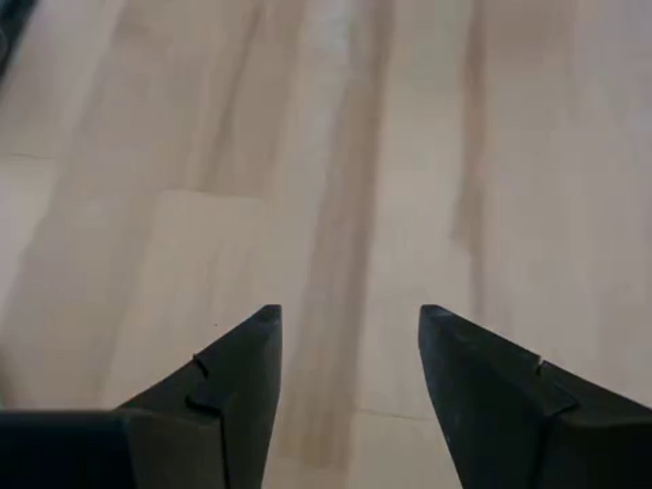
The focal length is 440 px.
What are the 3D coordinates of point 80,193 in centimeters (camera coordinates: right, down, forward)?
(-10.7, -2.2, 18.8)

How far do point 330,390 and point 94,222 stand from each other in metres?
0.121

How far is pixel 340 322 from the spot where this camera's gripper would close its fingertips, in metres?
0.066

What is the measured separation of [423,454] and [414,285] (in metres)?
0.063

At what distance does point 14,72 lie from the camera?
0.687 ft

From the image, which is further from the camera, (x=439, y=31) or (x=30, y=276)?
(x=439, y=31)

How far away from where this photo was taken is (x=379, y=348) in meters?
0.172

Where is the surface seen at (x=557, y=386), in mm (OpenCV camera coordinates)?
(35, 21, 67)

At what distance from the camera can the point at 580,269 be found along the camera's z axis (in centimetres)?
18.8

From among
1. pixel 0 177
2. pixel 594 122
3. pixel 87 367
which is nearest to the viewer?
pixel 87 367

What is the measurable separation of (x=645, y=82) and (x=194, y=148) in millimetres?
224

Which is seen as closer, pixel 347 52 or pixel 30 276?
pixel 30 276

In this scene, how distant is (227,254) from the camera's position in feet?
0.597

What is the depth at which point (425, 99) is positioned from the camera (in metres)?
0.215

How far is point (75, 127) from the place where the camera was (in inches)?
7.88

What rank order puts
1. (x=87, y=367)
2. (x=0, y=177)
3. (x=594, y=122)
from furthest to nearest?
(x=594, y=122), (x=0, y=177), (x=87, y=367)

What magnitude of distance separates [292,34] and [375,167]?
0.285 ft

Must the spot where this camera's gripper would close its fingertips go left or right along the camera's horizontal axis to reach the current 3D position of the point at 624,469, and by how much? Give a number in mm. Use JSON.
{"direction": "right", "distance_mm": 25}

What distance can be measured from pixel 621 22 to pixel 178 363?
278mm

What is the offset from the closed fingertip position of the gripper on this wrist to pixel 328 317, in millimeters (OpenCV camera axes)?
(-6, 9, 66)

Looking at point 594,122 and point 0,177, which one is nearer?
point 0,177

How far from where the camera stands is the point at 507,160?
20.5 cm

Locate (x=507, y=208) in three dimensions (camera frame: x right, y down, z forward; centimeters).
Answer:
(7.9, -1.6, 19.7)

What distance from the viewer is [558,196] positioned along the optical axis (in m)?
0.200

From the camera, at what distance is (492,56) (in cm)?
22.7

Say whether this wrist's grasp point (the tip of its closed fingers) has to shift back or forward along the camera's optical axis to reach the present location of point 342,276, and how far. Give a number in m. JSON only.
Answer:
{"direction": "forward", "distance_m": 0.072}

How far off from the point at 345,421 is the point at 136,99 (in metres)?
0.172
